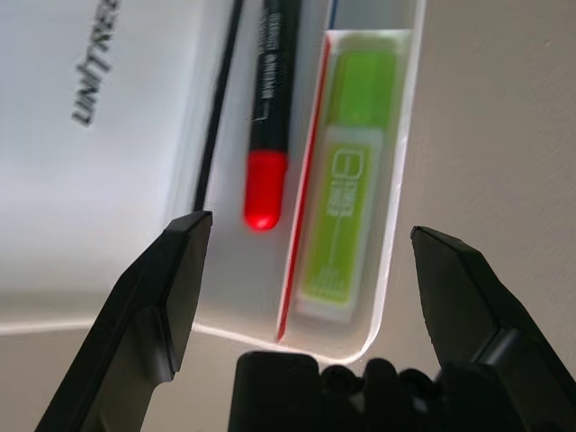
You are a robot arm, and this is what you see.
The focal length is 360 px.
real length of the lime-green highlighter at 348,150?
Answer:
~0.114 meters
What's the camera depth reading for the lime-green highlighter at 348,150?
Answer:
~0.148 meters
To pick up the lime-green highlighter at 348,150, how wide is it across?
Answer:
~0.028 meters
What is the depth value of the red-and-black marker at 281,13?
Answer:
~0.166 meters
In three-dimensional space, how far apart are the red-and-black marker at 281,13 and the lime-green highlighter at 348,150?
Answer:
~0.075 meters
